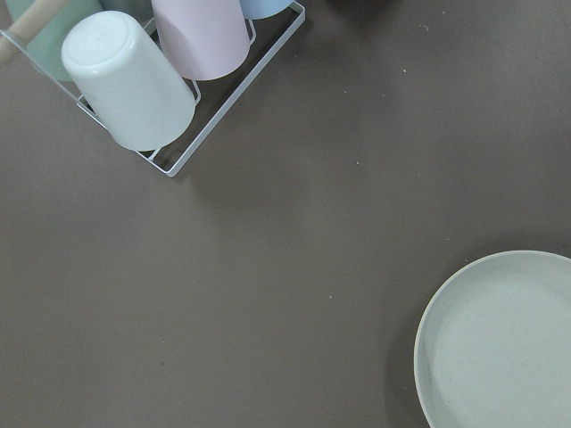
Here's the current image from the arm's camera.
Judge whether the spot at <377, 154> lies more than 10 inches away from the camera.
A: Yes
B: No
A: Yes
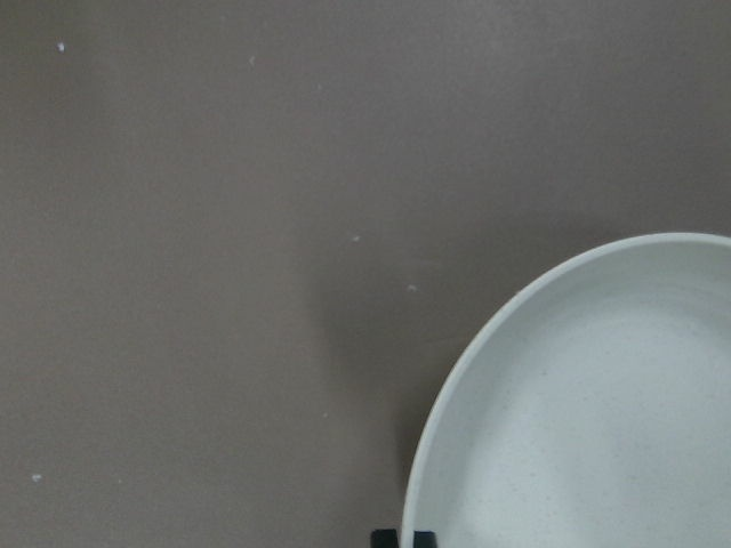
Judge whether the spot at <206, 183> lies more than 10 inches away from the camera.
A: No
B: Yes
A: No
